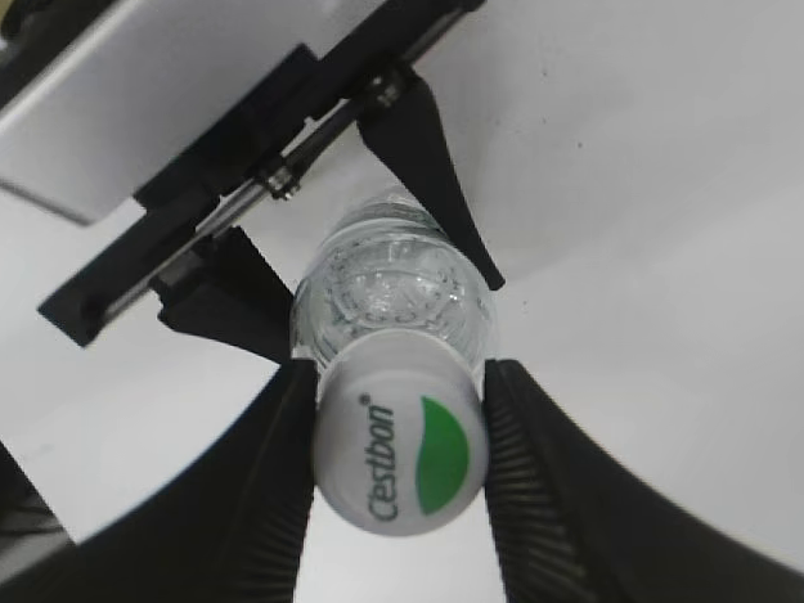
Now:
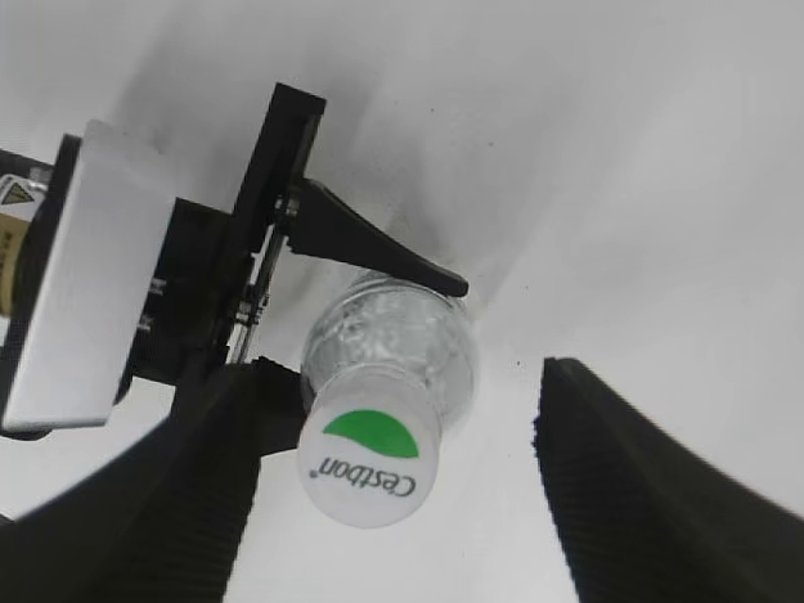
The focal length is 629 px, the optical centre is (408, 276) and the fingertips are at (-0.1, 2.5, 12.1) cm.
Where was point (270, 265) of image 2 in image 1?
[323, 140]
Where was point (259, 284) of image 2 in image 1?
[299, 154]
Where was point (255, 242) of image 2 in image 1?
[322, 108]
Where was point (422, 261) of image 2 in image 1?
[474, 232]
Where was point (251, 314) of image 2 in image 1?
[286, 186]
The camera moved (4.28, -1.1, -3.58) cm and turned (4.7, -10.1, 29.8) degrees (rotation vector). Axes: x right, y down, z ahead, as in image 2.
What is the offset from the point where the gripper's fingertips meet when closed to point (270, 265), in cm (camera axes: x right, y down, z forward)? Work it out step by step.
In image 1: (323, 140)
Lens distortion: small
With the camera's turn undone = (323, 140) rotated by (-4.7, 10.1, -29.8) degrees = (388, 223)
Disparity in x = 388 - 270 = 118 px
Pixels from centre = 388 - 408 = -20 px
Depth = (focal length * move right - pixels from centre * move ahead) / disparity = (629 * 4.28 - (-20) * (-3.58)) / 118 = (2692.12 - 71.6) / 118 = 2620.52 / 118 = 22.2 cm
Right of the camera = (x - centre x) * depth / focal length = (270 - 408) * 22.2 / 629 = -4.9 cm
Down from the camera = (y - centre y) * depth / focal length = (265 - 276) * 22.2 / 629 = -0.4 cm
From the fingertips = (right, down, depth) - fingertips = (-4.9, -0.4, 22.2) - (-0.1, 2.5, 12.1) = (-4.8, -2.9, 10.1) cm
Between the fingers? no
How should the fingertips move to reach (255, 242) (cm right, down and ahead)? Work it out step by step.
In image 1: (322, 108)
Lens distortion: small
With the camera's turn undone = (322, 108) rotated by (-4.7, 10.1, -29.8) degrees = (372, 197)
Disparity in x = 372 - 255 = 117 px
Pixels from centre = 372 - 408 = -36 px
Depth = (focal length * move right - pixels from centre * move ahead) / disparity = (629 * 4.28 - (-36) * (-3.58)) / 117 = (2692.12 - 128.88) / 117 = 2563.24 / 117 = 21.9 cm
Right of the camera = (x - centre x) * depth / focal length = (255 - 408) * 21.9 / 629 = -5.3 cm
Down from the camera = (y - centre y) * depth / focal length = (242 - 276) * 21.9 / 629 = -1.2 cm
From the fingertips = (right, down, depth) - fingertips = (-5.3, -1.2, 21.9) - (-0.1, 2.5, 12.1) = (-5.2, -3.7, 9.8) cm
Between the fingers? no
